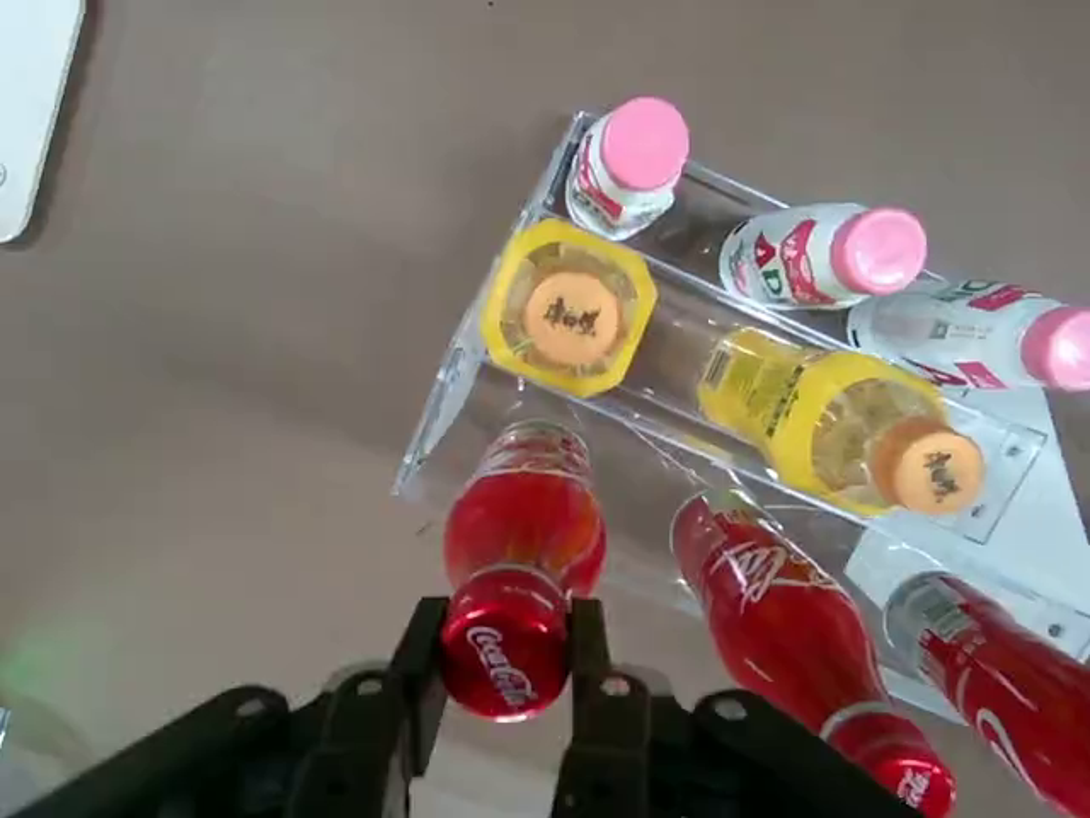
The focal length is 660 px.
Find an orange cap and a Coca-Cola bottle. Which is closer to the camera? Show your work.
Orange cap: at (925, 467), depth ≈ 21.2 cm
Coca-Cola bottle: at (1015, 689), depth ≈ 26.1 cm
Comparison: 21.2 < 26.1
Closer to the camera: orange cap
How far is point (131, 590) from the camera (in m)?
0.557
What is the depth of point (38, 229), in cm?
50.1
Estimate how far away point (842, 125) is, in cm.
47.7
